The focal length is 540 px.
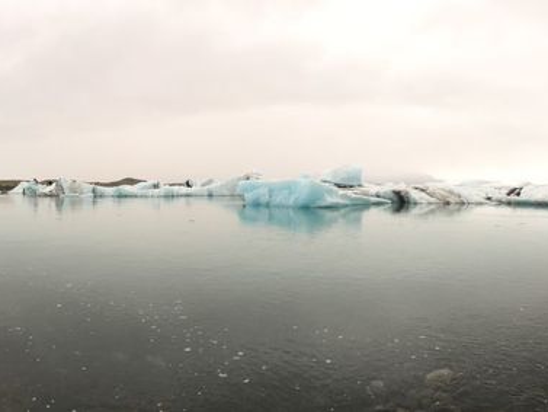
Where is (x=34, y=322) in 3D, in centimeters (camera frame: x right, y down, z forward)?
(-371, 180, 838)

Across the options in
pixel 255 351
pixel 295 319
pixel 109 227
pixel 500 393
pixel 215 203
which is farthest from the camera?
pixel 215 203

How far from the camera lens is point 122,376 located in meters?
6.18

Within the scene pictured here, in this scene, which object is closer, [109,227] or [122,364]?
[122,364]

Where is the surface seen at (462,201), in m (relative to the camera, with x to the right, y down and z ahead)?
(17.39, -0.40, 49.97)

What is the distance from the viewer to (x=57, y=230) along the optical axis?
77.0 ft

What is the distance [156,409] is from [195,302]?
168 inches

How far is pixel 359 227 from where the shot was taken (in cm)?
2477

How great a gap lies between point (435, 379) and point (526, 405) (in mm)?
962

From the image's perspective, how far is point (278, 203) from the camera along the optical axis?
41.4 m

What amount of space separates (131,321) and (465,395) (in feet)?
16.4

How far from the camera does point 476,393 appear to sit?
579 cm

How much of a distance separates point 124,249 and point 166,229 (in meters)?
7.34

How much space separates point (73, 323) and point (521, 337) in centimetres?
657

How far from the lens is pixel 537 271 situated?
510 inches

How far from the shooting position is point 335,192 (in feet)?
131

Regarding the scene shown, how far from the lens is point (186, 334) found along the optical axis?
7.74m

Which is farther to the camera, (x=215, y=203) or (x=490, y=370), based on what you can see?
(x=215, y=203)

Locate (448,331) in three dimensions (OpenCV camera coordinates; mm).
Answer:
(2550, 1829, 7934)

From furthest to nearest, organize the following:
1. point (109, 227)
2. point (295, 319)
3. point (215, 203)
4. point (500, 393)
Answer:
point (215, 203) → point (109, 227) → point (295, 319) → point (500, 393)

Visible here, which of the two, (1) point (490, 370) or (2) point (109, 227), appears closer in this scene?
(1) point (490, 370)

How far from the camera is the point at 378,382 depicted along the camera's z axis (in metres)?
6.07

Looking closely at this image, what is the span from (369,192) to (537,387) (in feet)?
138
